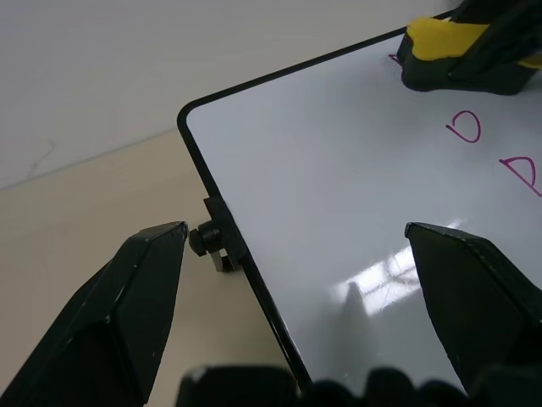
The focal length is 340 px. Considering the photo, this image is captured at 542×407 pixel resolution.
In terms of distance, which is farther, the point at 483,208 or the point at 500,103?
the point at 500,103

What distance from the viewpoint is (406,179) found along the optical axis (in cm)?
16.2

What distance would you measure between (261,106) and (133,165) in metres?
0.258

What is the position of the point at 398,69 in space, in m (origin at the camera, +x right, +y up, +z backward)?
(0.074, 0.078, -0.192)

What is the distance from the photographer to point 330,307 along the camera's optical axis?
13.8 cm

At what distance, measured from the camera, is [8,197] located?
0.378 metres

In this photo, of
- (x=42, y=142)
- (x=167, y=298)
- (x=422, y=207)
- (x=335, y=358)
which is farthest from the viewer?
(x=42, y=142)

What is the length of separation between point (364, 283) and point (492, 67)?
0.436 ft

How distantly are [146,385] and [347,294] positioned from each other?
0.091 meters

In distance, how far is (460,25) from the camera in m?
0.178

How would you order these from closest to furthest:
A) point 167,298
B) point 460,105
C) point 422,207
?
point 167,298
point 422,207
point 460,105

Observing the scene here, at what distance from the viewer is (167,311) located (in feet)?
0.279

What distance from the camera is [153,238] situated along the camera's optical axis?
0.079 m

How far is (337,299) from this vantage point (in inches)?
5.50

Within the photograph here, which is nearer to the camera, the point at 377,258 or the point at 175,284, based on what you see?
the point at 175,284

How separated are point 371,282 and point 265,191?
63 mm

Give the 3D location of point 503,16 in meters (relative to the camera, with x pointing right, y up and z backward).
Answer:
(0.108, 0.088, -0.154)

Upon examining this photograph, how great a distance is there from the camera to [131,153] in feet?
1.294

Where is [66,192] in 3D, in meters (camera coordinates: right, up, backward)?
(-0.232, 0.014, -0.374)

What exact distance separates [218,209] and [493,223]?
0.127m

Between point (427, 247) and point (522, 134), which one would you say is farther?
point (522, 134)

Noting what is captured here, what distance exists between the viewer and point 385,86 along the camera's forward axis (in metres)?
0.186

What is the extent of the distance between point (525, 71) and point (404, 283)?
0.441ft
